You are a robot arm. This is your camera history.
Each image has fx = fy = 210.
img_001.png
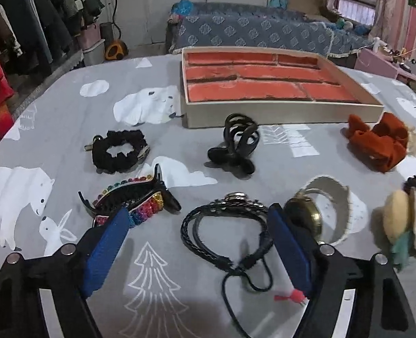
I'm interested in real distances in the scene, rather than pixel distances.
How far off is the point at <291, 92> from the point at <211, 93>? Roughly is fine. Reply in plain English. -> Taking depth into account, the point at <211, 93> and the point at <291, 92> are 5 inches apart.
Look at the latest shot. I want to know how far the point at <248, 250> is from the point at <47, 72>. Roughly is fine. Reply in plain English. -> A straight line from the point at <248, 250> to the point at <47, 72> would be 70 inches long.
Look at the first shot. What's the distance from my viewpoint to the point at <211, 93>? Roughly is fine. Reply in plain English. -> From the lens, the point at <211, 93> is about 12 inches away.
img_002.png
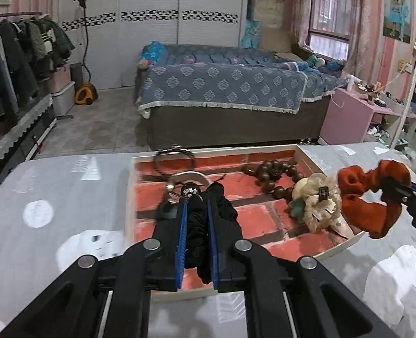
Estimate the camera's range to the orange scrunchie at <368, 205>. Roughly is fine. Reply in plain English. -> From the lens, the orange scrunchie at <368, 205> is about 7 inches away.
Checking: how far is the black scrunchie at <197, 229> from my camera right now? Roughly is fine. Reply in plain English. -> The camera's distance to the black scrunchie at <197, 229> comes out to 4 inches.
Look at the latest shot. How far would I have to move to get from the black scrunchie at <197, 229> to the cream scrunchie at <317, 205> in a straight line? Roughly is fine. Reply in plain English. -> The distance separating the black scrunchie at <197, 229> and the cream scrunchie at <317, 205> is roughly 10 inches.
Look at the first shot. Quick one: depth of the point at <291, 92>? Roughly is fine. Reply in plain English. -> Looking through the camera, the point at <291, 92> is about 13 inches away.
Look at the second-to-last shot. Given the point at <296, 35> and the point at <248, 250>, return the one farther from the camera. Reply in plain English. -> Comparing the point at <248, 250> and the point at <296, 35>, the more distant object is the point at <296, 35>.
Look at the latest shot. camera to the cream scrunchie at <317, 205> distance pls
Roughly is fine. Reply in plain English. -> The cream scrunchie at <317, 205> is at a depth of 11 inches.
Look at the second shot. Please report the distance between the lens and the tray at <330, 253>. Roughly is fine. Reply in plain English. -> The camera's distance to the tray at <330, 253> comes out to 9 inches.
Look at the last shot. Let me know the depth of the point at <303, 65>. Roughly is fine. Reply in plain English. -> The distance between the lens and the point at <303, 65> is 90 inches.
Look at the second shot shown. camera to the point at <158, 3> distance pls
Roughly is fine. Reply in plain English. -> Judging by eye, the point at <158, 3> is 94 inches from the camera.
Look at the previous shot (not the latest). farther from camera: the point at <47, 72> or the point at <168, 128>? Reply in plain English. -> Between the point at <47, 72> and the point at <168, 128>, the object deeper in the scene is the point at <47, 72>.
